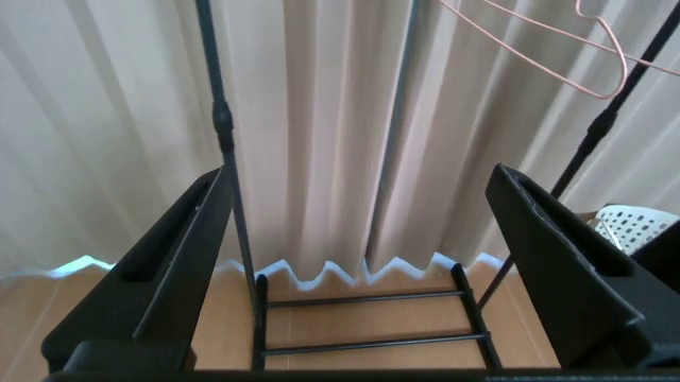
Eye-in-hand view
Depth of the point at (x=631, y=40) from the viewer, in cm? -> Approx. 79.9 cm
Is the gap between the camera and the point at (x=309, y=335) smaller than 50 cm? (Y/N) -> N
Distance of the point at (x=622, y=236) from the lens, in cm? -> Approx. 132.3 cm
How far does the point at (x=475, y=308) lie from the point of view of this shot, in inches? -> Approx. 48.9 in
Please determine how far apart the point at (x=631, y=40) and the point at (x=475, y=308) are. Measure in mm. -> Approx. 906 mm
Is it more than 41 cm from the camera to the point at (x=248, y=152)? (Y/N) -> Y
